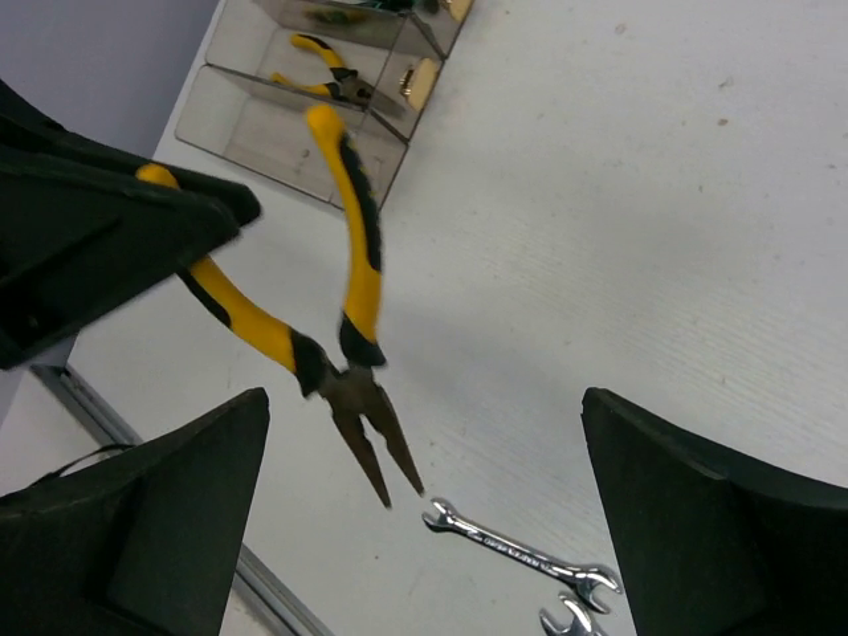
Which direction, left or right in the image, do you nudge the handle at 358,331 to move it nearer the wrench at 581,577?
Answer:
right
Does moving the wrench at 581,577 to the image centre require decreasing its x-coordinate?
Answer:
yes
